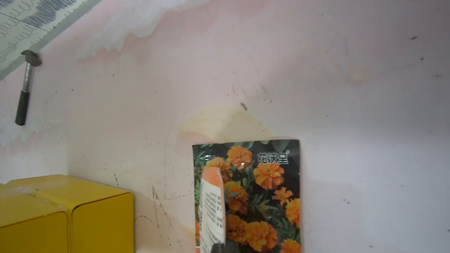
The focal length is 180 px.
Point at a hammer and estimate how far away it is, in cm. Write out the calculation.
Location: (33, 60)
Edge pixels: (25, 117), (31, 51)
Apparent size = sqrt((31 - 25)^2 + (117 - 51)^2) = 66 px
Physical size ≈ 14.6 cm
Distance from the camera = focal length * physical size / apparent size = 180 * 14.6 / 66 = 39.8 cm
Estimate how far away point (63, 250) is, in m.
0.19
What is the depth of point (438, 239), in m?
0.12
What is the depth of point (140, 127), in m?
0.25
